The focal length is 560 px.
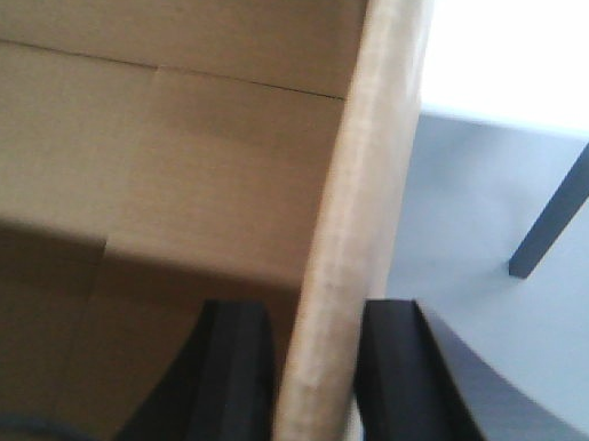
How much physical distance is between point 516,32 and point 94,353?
0.392 meters

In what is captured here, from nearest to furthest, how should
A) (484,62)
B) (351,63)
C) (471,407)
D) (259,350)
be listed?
(471,407) < (259,350) < (351,63) < (484,62)

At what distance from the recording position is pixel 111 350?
32.3 centimetres

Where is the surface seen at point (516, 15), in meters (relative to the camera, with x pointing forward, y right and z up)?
(0.451, 0.182, 0.169)

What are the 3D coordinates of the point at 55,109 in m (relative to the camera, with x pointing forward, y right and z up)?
(0.348, -0.147, 0.069)

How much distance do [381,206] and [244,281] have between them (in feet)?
0.716

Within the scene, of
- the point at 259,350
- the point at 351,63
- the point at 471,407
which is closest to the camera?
the point at 471,407

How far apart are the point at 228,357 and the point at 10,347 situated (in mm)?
278

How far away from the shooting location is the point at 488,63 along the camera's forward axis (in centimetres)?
44.8

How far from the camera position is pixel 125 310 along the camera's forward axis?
0.329m

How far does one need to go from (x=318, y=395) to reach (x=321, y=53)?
0.708 feet

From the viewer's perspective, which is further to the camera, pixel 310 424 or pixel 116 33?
pixel 116 33

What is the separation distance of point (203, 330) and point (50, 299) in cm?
26.1

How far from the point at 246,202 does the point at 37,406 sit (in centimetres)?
15.4

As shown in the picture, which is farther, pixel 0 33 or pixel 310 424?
pixel 0 33

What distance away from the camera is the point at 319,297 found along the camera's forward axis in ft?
0.309

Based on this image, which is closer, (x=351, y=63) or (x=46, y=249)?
(x=351, y=63)

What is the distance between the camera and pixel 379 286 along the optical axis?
0.421ft

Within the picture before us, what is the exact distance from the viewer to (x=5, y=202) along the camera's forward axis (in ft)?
1.105

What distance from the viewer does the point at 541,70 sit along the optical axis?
44.2 centimetres

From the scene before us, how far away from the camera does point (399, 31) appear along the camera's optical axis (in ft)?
0.362

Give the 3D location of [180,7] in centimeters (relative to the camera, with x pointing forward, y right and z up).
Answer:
(26.3, -5.4, 10.2)

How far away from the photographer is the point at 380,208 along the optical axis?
10.4cm
